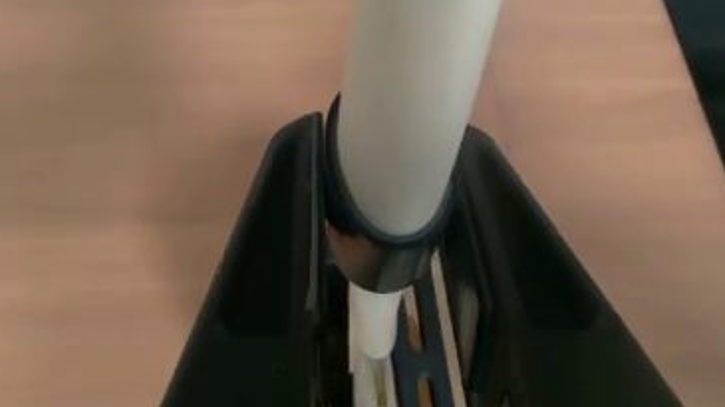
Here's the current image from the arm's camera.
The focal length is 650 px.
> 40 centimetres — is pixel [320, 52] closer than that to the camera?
no
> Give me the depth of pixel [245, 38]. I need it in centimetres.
57.7 centimetres
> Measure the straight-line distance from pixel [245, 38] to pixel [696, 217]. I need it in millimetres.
395 millimetres
